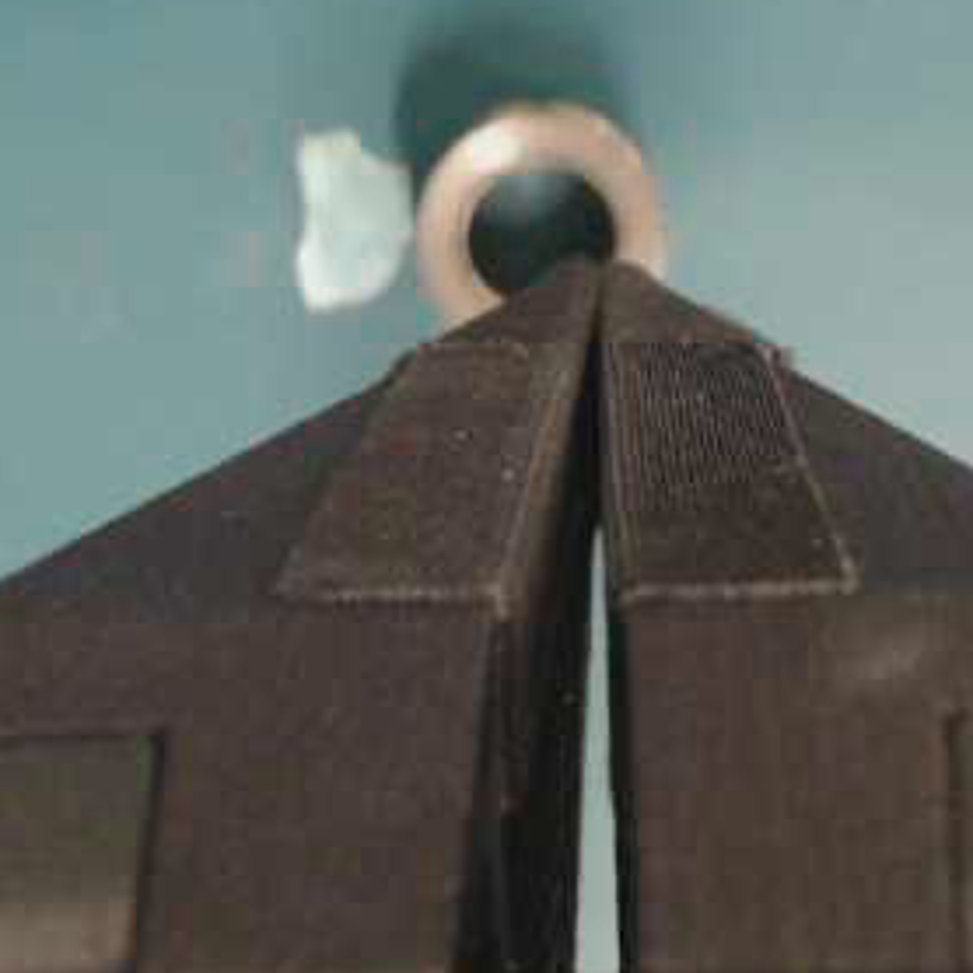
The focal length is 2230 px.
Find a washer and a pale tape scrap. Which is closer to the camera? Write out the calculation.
Washer: pixel (540, 127), depth ~ 18.6 cm
Pale tape scrap: pixel (341, 218), depth ~ 20.6 cm
Compare the depths: 18.6 < 20.6
Answer: washer
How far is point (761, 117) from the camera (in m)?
0.208
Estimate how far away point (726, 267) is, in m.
0.210
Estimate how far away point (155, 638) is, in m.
0.079
